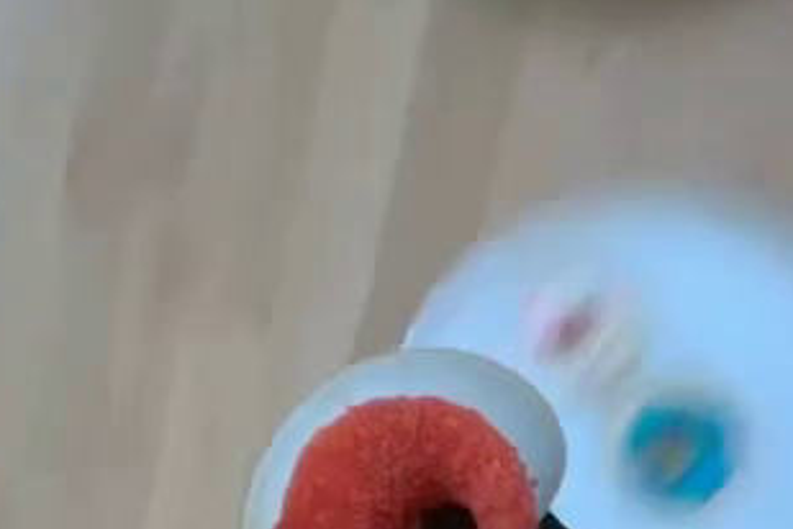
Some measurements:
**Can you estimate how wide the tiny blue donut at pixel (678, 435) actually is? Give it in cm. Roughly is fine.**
4 centimetres wide.

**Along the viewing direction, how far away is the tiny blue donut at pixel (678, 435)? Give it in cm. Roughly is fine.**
The depth is 34 centimetres.

